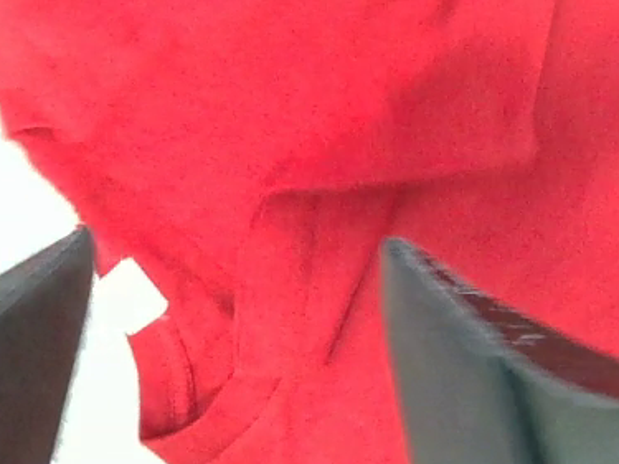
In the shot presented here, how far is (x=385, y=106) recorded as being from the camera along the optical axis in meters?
0.263

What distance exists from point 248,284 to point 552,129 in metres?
0.138

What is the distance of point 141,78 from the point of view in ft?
0.857

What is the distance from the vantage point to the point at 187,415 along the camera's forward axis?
287mm

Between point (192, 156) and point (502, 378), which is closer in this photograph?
point (502, 378)

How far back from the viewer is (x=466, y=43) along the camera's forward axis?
10.16 inches

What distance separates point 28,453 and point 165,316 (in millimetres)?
159

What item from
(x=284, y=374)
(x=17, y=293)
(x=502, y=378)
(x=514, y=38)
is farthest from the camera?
(x=284, y=374)

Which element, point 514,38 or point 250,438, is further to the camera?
point 250,438

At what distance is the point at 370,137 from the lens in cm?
26.5

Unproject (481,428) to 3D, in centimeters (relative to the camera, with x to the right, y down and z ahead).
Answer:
(2.2, 2.5, 8.7)

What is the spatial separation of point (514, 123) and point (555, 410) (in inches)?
8.44

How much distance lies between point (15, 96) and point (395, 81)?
0.159 meters

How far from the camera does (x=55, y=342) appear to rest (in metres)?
0.122

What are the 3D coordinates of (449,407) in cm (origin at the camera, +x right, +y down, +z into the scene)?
(2.1, 2.6, 10.2)

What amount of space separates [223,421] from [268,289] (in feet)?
0.204

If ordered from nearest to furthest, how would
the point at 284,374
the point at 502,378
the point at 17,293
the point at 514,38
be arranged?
1. the point at 502,378
2. the point at 17,293
3. the point at 514,38
4. the point at 284,374

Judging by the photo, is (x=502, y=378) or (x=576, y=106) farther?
(x=576, y=106)

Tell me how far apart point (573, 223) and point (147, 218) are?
17.5 centimetres

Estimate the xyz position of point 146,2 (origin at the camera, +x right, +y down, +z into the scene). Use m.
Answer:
(-0.067, -0.095, 0.255)

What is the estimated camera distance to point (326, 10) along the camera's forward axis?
0.845 ft

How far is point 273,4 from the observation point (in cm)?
25.7

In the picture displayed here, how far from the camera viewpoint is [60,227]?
0.911 ft
